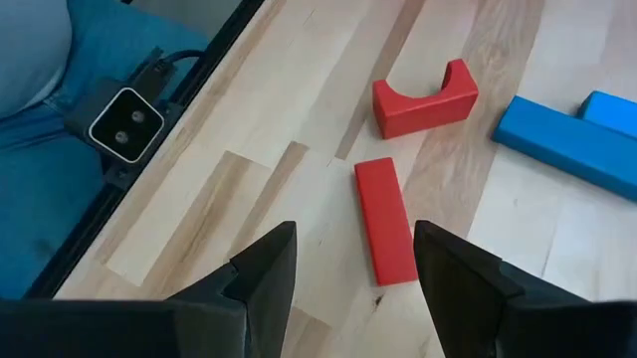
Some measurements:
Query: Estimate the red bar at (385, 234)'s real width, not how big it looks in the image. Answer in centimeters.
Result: About 2.5 centimeters.
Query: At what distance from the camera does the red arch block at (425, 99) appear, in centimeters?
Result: About 20.0 centimeters.
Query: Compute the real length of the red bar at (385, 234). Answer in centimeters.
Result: About 7.5 centimeters.
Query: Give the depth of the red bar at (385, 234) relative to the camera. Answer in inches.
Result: About 7.3 inches.
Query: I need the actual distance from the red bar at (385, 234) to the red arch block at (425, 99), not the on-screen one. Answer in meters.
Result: About 0.087 meters.
